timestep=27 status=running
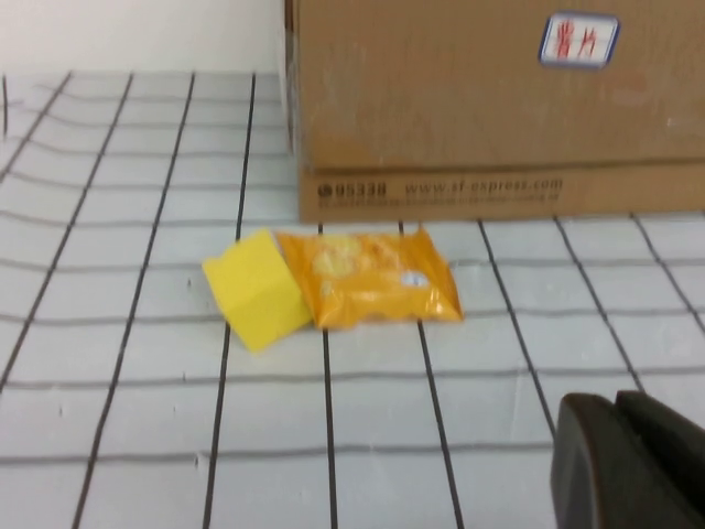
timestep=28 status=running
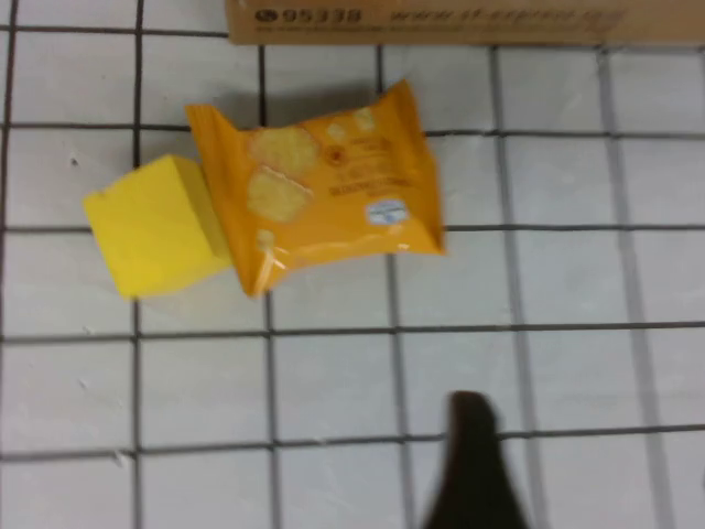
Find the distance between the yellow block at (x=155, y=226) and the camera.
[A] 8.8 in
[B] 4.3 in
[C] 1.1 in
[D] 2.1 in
[A] 8.8 in
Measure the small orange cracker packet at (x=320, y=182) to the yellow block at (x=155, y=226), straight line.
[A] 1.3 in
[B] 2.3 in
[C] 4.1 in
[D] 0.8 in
[B] 2.3 in
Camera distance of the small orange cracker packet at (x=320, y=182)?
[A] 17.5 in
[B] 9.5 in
[B] 9.5 in
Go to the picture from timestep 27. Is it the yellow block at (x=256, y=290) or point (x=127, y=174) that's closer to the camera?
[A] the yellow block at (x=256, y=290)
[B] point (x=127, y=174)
[A] the yellow block at (x=256, y=290)
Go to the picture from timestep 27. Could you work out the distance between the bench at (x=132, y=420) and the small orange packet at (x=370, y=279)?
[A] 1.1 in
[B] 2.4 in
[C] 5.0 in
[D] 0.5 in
[C] 5.0 in
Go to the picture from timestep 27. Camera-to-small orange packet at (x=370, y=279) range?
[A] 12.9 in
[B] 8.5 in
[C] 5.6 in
[A] 12.9 in
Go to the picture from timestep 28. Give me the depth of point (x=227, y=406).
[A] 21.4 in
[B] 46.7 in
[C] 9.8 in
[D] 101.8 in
[C] 9.8 in
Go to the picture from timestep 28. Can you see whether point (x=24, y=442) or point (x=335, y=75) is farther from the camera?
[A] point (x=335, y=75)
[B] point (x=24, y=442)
[A] point (x=335, y=75)
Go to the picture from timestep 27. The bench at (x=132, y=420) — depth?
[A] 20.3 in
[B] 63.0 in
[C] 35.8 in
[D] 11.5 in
[D] 11.5 in
